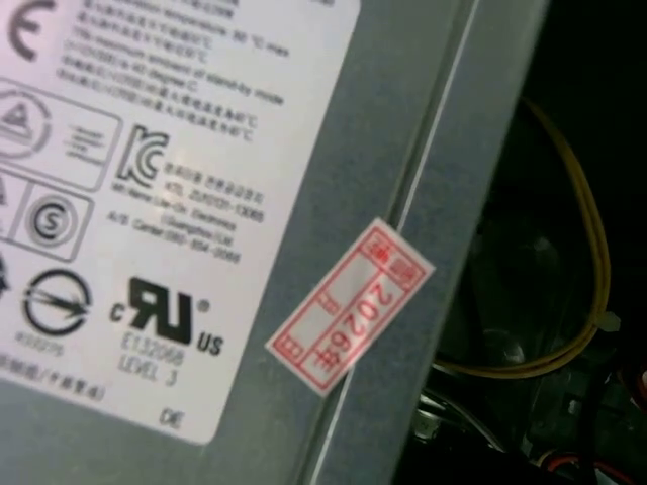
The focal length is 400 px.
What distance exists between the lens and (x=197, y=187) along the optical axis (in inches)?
1.39

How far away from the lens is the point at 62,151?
3.5 centimetres

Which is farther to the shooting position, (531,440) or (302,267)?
(531,440)

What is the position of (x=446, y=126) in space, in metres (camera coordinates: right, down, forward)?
(0.011, -0.011, 0.036)

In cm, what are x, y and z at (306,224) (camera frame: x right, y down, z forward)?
(-0.2, -0.2, 3.5)

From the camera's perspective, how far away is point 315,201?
0.117 feet

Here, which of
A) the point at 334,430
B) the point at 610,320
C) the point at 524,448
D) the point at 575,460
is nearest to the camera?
the point at 334,430

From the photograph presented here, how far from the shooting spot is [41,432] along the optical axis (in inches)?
1.35

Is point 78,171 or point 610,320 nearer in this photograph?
point 78,171

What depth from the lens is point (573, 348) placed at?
0.118 meters

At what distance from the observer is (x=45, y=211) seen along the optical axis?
3.5 cm

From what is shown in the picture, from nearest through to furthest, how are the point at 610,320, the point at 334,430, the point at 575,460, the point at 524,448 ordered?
the point at 334,430, the point at 610,320, the point at 575,460, the point at 524,448

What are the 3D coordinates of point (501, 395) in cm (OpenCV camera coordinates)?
(8.4, 7.0, 18.6)

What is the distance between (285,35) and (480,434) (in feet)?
0.593

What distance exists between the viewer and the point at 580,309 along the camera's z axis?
0.185 metres

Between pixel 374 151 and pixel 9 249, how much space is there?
1.31 inches

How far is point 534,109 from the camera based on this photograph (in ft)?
0.328

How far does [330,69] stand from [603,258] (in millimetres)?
104

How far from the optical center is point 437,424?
0.176 meters

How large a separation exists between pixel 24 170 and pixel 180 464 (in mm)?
29

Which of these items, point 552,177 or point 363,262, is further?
point 552,177

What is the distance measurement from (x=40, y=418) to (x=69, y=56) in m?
0.032
